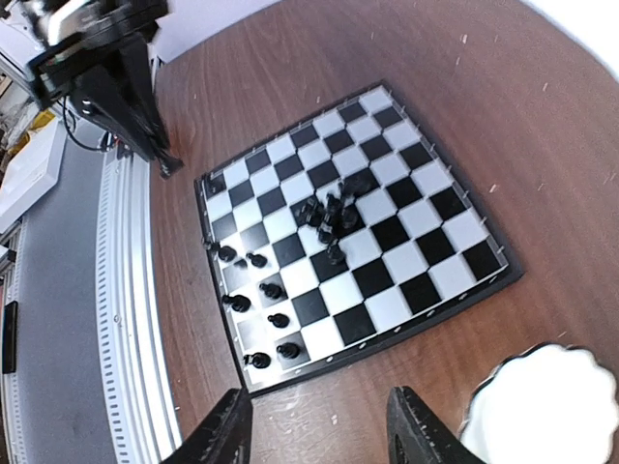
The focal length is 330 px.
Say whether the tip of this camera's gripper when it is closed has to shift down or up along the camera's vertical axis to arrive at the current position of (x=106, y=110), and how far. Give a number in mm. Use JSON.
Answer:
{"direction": "up", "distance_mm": 128}

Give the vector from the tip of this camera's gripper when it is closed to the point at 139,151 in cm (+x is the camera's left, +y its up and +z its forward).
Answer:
(12.2, 10.8, 10.9)

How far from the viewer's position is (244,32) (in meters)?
0.566

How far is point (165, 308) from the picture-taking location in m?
0.371

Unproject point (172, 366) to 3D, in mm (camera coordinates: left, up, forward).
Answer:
(166, -161, 337)

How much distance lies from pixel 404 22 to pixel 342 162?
29.2cm

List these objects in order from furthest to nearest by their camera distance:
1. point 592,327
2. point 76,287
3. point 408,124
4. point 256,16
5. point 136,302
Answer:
point 256,16
point 76,287
point 136,302
point 408,124
point 592,327

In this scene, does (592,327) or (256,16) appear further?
(256,16)

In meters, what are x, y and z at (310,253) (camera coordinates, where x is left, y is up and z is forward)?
(0.003, -0.024, 0.319)

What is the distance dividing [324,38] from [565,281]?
1.577 feet

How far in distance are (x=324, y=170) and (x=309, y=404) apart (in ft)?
0.785

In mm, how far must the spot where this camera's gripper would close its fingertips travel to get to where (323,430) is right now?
217

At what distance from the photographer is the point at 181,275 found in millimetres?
382

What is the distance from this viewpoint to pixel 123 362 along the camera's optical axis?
1.178 ft

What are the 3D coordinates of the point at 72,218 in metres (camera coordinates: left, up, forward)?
(0.471, 0.020, 0.519)

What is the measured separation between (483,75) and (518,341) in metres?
0.320

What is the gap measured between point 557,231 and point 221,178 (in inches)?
15.12

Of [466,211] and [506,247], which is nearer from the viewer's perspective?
[506,247]

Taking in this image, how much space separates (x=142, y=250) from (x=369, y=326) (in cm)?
32.8

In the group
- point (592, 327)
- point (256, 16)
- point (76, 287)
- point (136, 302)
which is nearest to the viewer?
point (592, 327)

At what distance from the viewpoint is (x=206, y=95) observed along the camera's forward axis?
0.512m

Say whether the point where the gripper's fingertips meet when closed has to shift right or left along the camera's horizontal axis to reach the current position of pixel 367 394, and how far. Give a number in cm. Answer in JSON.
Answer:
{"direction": "right", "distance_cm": 4.6}

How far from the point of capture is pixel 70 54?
0.454 ft

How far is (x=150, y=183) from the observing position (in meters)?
0.470

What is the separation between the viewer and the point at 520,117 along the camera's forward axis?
31.7 cm

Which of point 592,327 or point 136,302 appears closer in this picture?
point 592,327

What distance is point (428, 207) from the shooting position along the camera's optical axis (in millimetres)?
298
